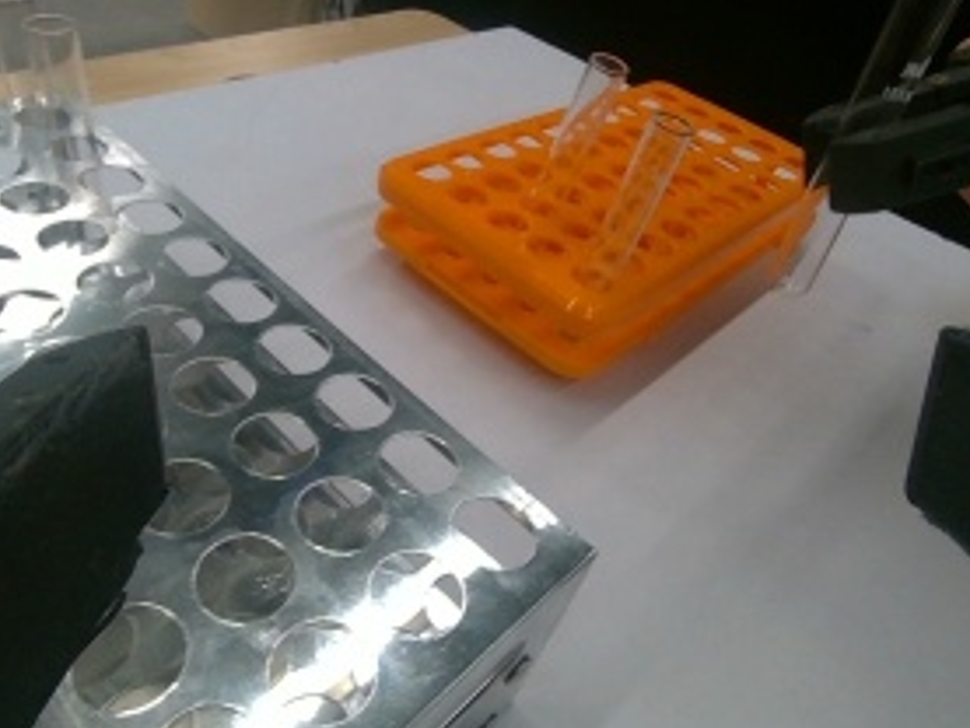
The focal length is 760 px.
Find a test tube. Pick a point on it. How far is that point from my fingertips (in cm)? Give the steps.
Where the fingertips would meet: pixel (521, 352), depth ≈ 11.2 cm
Test tube: pixel (670, 134), depth ≈ 25.0 cm
Forward = object depth - fingertip depth = 25.0 - 11.2 = 13.8 cm
Right of the fingertips ≈ 6.1 cm
Down from the fingertips ≈ -6.9 cm
Distance = sqrt(forward^2 + right^2 + down^2) = sqrt(13.8^2 + 6.1^2 + (-6.9)^2) = 16.6 cm
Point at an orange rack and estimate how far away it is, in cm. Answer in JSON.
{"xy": [477, 229], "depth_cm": 30.3}
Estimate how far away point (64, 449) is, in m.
0.070
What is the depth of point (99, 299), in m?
0.195
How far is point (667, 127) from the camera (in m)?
0.250
